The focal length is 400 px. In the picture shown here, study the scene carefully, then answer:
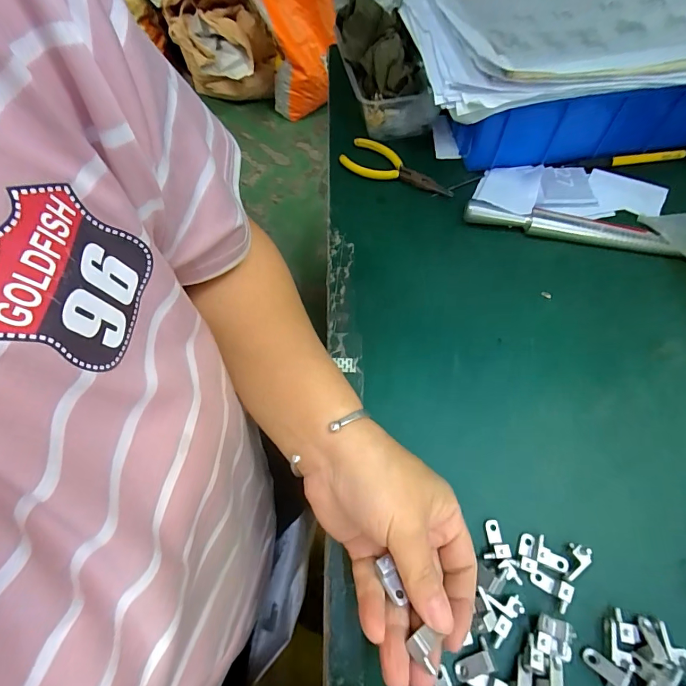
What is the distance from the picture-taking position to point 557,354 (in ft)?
1.12

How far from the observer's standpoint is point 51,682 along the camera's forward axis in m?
0.16

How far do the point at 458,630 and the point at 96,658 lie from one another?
169 mm

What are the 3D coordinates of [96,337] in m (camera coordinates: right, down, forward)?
(-0.095, -0.002, 0.156)

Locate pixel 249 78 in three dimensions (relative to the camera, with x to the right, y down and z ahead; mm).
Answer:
(-418, -1186, 1784)

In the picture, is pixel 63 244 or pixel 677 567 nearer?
pixel 63 244

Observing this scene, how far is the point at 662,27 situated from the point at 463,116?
0.20m

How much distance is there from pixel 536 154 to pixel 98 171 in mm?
417

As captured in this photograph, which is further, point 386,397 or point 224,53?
point 224,53

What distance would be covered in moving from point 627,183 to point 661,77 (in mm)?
94

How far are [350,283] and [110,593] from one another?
280 mm

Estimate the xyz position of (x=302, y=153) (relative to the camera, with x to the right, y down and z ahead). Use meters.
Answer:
(-0.172, -0.804, 1.694)

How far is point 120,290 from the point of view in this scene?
16.8 cm

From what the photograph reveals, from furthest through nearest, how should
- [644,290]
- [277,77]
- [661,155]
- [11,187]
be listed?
[277,77] → [661,155] → [644,290] → [11,187]

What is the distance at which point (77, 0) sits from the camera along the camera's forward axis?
0.435 ft

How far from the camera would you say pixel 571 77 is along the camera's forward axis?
1.094ft

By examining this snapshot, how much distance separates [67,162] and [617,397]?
380 millimetres

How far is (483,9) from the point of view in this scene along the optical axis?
0.40 meters

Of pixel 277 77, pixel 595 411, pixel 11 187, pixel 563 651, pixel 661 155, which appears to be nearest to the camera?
pixel 11 187

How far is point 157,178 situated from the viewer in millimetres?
174

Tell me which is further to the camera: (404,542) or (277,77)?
(277,77)

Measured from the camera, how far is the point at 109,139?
149mm

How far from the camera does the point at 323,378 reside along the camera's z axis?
0.24 meters
